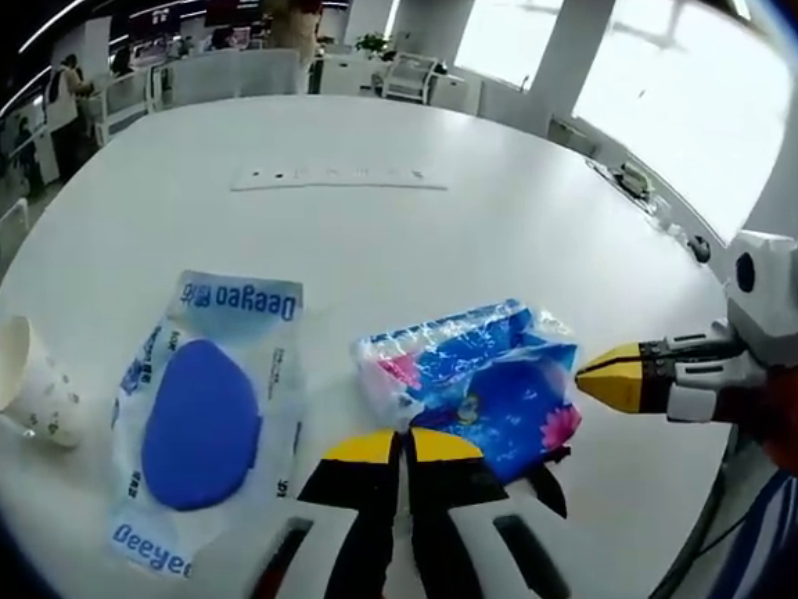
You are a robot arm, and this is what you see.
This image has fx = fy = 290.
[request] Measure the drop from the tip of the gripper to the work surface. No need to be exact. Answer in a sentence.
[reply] To bring its tips level with the work surface, the hand must descend 5 centimeters.
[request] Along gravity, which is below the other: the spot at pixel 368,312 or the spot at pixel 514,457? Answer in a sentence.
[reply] Of the spot at pixel 368,312 and the spot at pixel 514,457, the spot at pixel 368,312 is lower.
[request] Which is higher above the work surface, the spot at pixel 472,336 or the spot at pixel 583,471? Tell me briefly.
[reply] The one that's higher is the spot at pixel 472,336.
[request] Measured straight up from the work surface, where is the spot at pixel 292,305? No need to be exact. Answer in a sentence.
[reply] The spot at pixel 292,305 is 2 centimeters above the work surface.
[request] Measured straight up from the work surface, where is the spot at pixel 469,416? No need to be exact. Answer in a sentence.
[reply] Measured up from the work surface, the spot at pixel 469,416 is at 4 centimeters.
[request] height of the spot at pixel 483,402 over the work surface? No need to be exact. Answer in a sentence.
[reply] The spot at pixel 483,402 is 4 centimeters above the work surface.
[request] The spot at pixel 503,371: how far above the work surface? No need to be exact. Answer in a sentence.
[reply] Relative to the work surface, the height of the spot at pixel 503,371 is 5 centimeters.
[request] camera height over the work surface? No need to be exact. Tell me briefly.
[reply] The camera is 17 centimeters above the work surface.
